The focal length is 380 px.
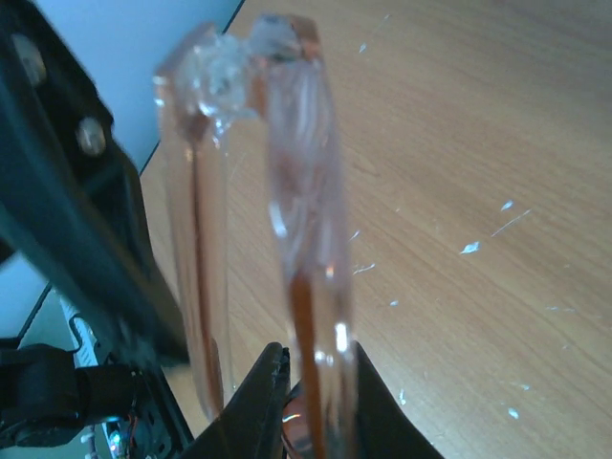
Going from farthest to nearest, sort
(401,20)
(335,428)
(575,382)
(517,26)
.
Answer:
(401,20) → (517,26) → (575,382) → (335,428)

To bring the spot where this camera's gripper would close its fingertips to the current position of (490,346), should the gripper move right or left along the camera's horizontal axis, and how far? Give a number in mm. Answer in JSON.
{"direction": "right", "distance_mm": 122}

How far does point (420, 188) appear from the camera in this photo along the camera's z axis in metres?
0.301

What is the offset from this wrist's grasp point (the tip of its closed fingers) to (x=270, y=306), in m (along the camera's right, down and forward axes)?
(-0.036, 0.043, 0.264)

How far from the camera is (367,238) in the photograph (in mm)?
318

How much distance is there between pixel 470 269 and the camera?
26.6 cm

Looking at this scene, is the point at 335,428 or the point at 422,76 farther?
the point at 422,76

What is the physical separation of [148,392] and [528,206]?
16.48 inches

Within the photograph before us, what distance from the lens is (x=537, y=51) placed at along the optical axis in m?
0.270

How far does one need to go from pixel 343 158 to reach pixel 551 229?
0.581 feet

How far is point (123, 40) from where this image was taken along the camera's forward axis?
1.619 ft

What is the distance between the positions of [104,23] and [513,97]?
482 millimetres

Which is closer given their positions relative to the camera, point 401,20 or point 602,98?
point 602,98

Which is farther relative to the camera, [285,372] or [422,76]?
[422,76]

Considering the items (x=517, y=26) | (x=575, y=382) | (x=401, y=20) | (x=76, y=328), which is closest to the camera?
(x=575, y=382)

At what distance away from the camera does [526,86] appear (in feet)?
0.886

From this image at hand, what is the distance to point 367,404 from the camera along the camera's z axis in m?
0.063

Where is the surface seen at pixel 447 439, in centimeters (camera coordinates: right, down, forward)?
(9.6, 14.4, 25.2)

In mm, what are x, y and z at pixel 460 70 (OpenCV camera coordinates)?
(125, -128, 301)

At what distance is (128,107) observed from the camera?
54.7 cm

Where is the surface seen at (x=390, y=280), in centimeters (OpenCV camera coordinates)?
(6.8, 4.2, 29.9)

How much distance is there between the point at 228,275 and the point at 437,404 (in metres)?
0.232

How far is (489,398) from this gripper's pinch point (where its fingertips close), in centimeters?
20.6

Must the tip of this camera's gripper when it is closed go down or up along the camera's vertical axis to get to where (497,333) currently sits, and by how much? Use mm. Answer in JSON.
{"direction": "down", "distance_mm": 38}

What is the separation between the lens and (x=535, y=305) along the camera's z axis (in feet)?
0.787

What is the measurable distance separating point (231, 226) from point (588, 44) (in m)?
0.340

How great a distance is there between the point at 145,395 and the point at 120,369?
0.139 feet
